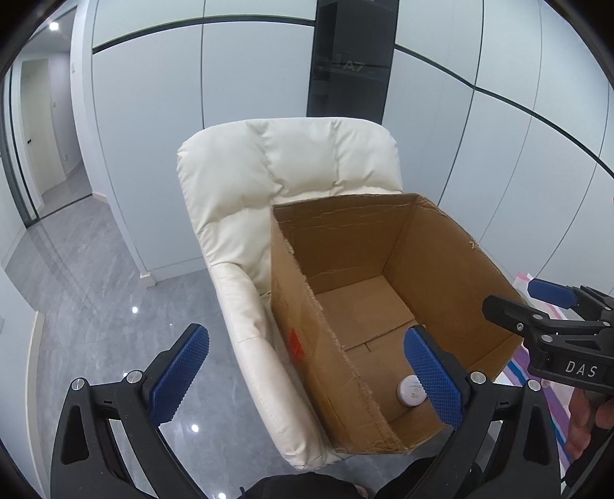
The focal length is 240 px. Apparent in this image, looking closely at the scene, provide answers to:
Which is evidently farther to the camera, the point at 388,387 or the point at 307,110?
the point at 307,110

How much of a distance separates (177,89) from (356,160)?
59.7 cm

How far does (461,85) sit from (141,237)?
1818 mm

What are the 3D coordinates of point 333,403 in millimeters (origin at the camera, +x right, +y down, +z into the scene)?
(30, 154, 217)

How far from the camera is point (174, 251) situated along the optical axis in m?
0.911

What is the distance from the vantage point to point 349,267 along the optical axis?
462 millimetres

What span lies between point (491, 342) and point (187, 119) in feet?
3.134

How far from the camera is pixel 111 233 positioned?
3.872 feet

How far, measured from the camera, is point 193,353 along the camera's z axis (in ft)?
0.292

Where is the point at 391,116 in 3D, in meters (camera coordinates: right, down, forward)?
(0.397, -0.660, 0.887)

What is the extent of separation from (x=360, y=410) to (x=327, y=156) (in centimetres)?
47.6

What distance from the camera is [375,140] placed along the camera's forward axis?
1.612 ft

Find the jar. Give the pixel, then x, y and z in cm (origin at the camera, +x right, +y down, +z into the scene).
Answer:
(410, 389), at (17.5, 21.6, 32.0)

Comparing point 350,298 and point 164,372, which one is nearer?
point 164,372

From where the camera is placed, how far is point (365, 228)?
0.396m

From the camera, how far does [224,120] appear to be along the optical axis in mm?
659

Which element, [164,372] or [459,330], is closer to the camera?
[164,372]

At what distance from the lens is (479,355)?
0.294 m
